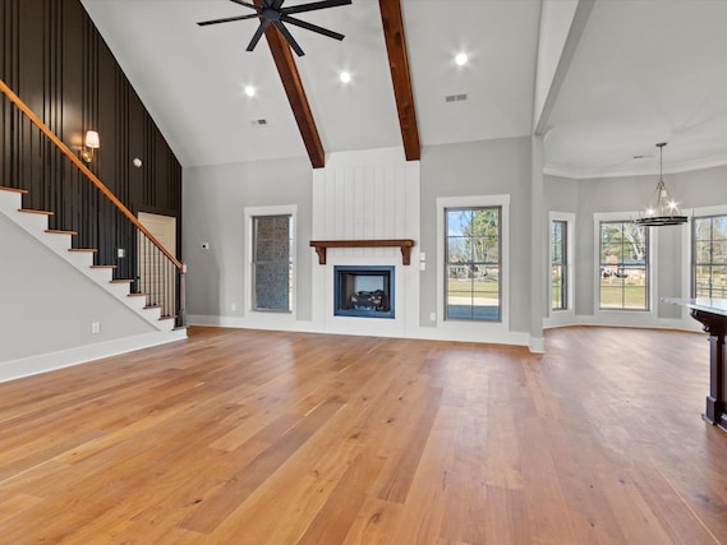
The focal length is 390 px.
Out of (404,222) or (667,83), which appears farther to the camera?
(404,222)

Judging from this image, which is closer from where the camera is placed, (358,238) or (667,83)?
(667,83)

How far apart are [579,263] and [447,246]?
136 inches

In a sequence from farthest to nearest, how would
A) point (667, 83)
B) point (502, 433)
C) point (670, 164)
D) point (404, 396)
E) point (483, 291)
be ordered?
point (670, 164), point (483, 291), point (667, 83), point (404, 396), point (502, 433)

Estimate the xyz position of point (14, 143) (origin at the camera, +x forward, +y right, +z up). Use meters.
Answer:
(4.53, -4.16, 1.54)

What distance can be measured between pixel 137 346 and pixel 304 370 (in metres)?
2.60

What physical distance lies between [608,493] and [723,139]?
6.67 metres

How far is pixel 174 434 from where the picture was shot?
8.24ft

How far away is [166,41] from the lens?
556 centimetres

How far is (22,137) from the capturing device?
15.1ft

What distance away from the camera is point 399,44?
475 centimetres

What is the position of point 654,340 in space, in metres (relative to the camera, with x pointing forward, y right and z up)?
(6.18, 4.62, -1.07)

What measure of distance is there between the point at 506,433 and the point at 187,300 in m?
6.48

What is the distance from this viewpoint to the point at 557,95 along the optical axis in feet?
14.0

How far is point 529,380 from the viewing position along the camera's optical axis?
3865mm

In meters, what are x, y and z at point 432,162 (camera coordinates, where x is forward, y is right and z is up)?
(6.06, 1.08, 1.72)

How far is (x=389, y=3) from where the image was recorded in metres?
4.38

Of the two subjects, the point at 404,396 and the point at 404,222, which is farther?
the point at 404,222

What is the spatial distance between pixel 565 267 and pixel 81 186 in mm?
8392

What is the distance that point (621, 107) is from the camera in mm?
4850

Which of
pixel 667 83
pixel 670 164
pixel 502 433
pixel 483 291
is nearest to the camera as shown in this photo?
pixel 502 433

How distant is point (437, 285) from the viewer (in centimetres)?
603

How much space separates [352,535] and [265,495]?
1.65 feet
